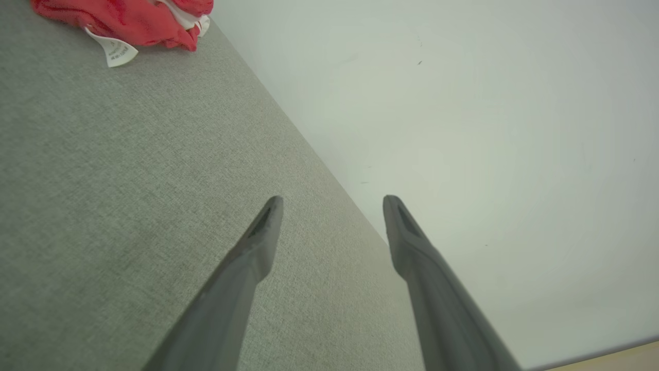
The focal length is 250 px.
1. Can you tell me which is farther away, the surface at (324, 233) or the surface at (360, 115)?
surface at (360, 115)
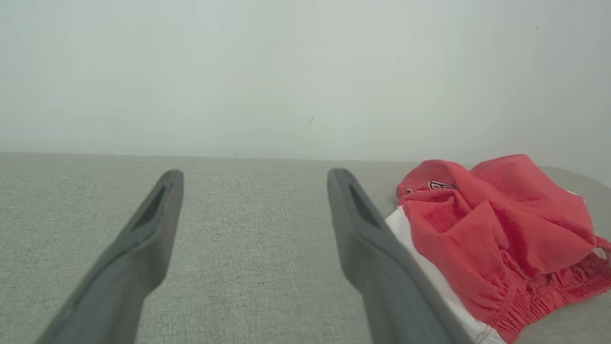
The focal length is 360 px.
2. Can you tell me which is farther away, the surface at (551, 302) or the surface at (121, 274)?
surface at (551, 302)
